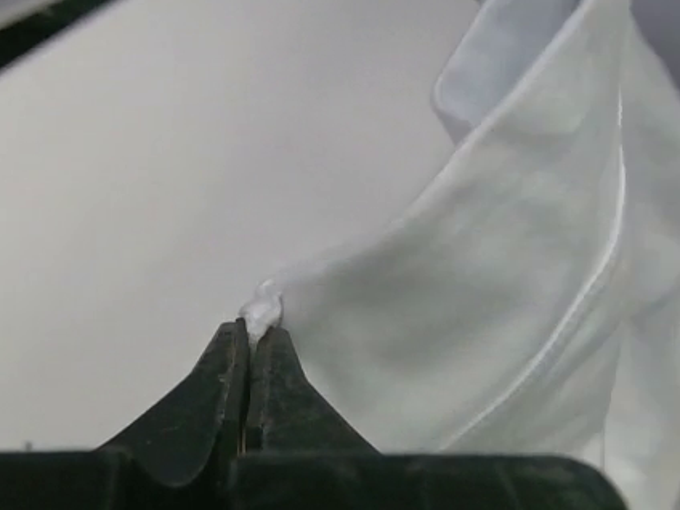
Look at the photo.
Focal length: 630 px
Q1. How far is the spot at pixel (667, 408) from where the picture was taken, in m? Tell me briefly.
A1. 0.566m, roughly.

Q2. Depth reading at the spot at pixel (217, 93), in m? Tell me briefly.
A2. About 0.635m from the camera.

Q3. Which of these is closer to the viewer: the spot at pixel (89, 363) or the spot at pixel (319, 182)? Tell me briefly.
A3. The spot at pixel (89, 363), it seems.

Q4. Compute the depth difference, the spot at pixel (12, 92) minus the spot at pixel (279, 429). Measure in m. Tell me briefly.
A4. 0.501m behind.

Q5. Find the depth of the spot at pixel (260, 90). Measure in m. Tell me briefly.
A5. Looks like 0.649m.

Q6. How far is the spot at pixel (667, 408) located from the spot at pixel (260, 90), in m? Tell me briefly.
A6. They're about 0.482m apart.

